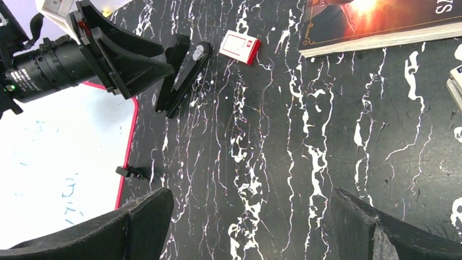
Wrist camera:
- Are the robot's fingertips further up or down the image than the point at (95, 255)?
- The robot's fingertips are further up in the image.
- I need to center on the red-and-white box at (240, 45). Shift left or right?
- Left, as far as I can tell.
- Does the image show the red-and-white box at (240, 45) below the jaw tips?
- No.
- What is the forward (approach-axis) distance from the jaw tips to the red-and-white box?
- 33.6 cm.
